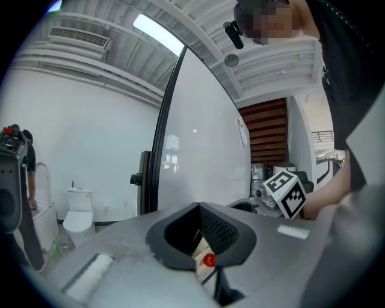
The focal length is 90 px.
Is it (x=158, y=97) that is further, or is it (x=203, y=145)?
(x=158, y=97)

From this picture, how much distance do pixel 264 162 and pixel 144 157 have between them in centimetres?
353.8

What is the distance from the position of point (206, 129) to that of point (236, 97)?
6.690 ft

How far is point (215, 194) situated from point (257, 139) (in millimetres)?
2822

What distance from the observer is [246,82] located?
1.385 meters

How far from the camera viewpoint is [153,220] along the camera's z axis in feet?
0.212

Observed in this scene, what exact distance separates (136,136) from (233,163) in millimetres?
1809

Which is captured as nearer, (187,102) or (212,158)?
(187,102)

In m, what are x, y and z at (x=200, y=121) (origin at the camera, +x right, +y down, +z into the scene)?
(0.020, -0.123, 0.314)

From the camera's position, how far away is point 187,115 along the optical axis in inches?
10.43

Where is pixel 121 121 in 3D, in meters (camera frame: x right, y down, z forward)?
(-1.356, -0.626, 1.359)

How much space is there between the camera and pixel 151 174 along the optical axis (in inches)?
6.58

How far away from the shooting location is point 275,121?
1.822 m

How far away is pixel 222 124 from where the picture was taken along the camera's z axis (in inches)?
17.98

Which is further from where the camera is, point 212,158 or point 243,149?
point 243,149

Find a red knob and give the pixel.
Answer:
(208, 261)

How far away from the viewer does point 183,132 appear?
25.0 cm

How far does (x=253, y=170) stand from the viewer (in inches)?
85.83
